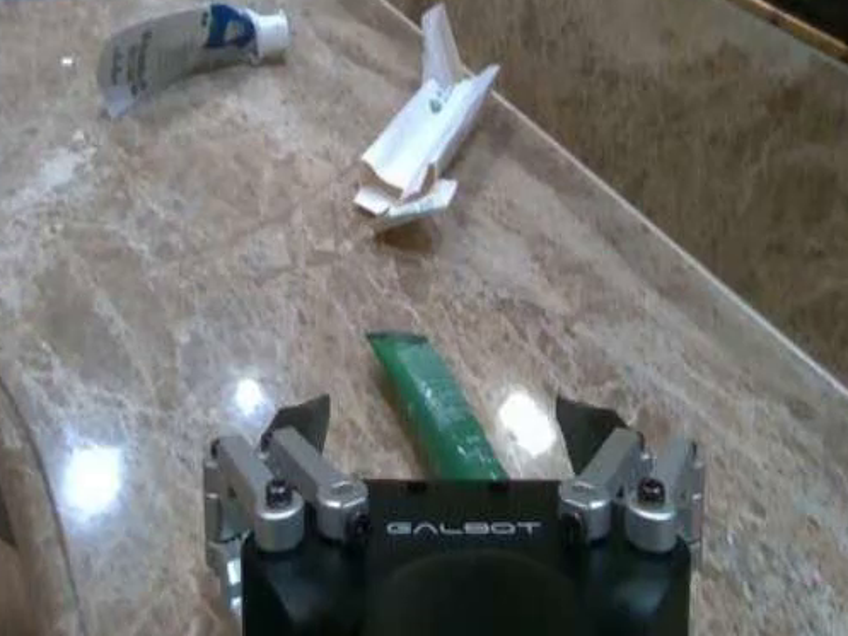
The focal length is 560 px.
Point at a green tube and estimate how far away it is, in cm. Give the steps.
Position in the image: (439, 415)
Endpoints: (408, 421), (461, 393)
Apparent span = √((461 - 408)² + (421 - 393)²) = 60 px
Actual span ≈ 2.5 cm
Depth = focal length · actual span / apparent span = 560 · 2.5 / 60 = 23.3 cm
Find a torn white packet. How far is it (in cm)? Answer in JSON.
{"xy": [405, 159], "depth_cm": 37.1}
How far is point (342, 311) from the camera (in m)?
0.29
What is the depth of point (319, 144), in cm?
39.0
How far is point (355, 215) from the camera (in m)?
0.35
